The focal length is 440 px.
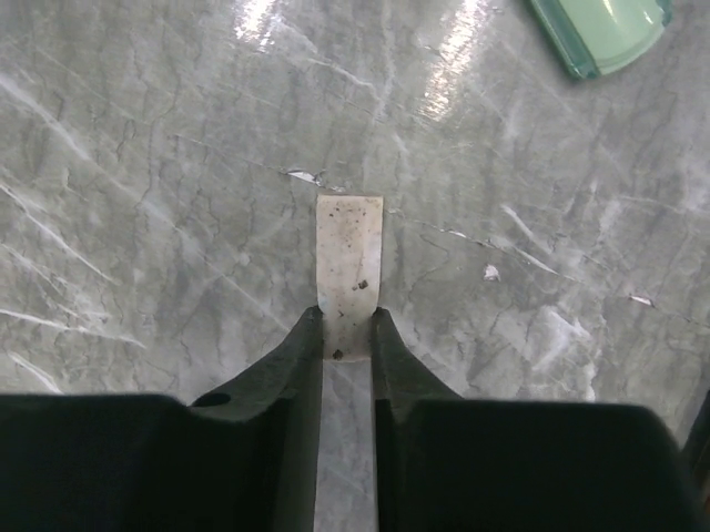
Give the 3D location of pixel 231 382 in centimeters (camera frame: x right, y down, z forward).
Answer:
(-2.6, 2.3, 8.4)

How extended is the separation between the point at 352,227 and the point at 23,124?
107 mm

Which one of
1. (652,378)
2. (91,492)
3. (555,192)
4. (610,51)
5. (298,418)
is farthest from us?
(652,378)

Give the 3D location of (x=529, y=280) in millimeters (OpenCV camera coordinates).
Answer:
(58, 6, 151)

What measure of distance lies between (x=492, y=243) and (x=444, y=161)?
3.2 centimetres

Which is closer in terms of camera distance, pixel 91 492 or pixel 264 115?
pixel 91 492

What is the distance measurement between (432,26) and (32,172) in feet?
0.44

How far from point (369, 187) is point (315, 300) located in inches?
1.71

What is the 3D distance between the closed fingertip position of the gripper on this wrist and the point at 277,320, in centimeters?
2.5

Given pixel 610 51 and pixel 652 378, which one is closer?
pixel 610 51

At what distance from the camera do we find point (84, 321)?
15.4 centimetres

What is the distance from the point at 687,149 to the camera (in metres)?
0.14

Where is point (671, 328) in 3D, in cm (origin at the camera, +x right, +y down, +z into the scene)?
(11.2, 2.4, 15.7)

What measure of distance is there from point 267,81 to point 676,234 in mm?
144

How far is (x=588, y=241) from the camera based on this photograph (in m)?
0.15

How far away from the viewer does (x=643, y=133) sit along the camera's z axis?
137 millimetres

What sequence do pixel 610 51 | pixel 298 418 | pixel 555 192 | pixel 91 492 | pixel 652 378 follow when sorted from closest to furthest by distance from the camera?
pixel 91 492 → pixel 298 418 → pixel 610 51 → pixel 555 192 → pixel 652 378

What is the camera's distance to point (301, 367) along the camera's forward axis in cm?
9.4

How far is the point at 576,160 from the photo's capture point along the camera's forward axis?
0.14 m

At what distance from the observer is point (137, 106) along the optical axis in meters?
0.13

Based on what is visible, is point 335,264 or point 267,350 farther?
point 267,350

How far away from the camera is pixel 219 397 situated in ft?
0.24

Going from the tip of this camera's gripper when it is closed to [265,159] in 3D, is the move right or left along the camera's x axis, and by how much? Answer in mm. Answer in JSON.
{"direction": "left", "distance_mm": 26}

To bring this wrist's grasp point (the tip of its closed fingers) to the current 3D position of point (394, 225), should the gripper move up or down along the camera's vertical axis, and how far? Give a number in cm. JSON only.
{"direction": "up", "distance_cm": 3.1}

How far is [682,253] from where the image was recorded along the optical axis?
14.9 centimetres

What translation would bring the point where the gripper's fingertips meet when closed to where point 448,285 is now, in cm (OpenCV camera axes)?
(3.5, -1.1, 0.2)

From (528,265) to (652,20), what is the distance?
7.7cm
